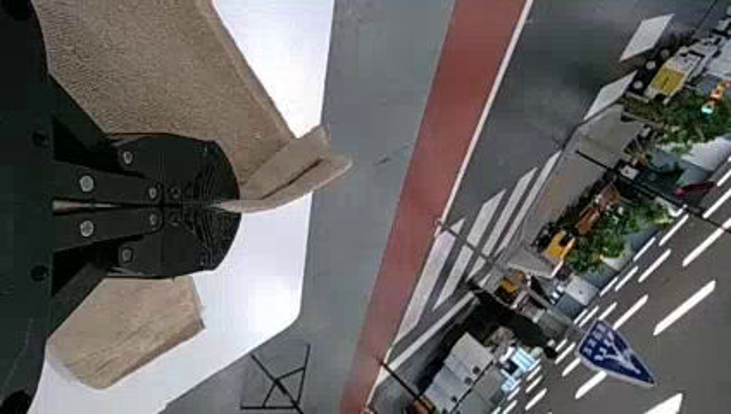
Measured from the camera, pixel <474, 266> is 619.0 cm away.
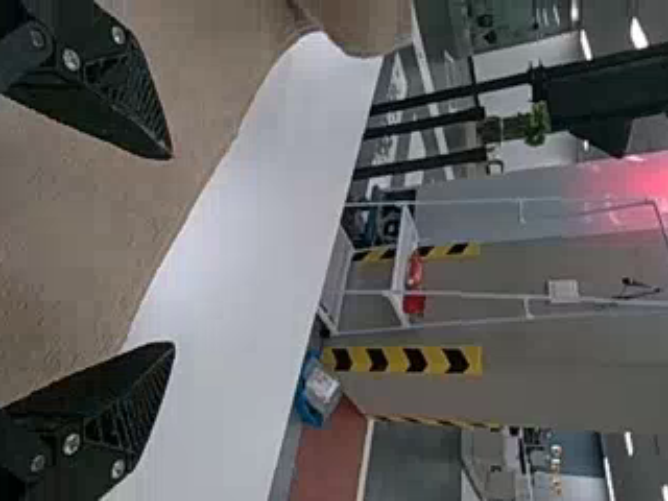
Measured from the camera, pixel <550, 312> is 200.6 cm away.
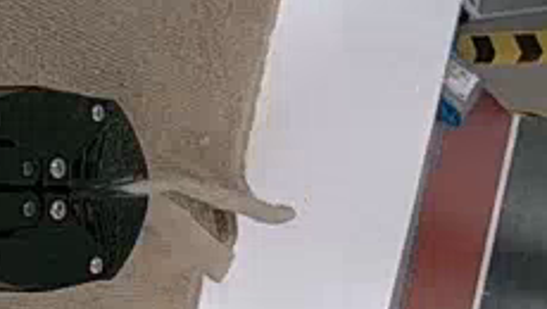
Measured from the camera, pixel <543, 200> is 353.9 cm away.
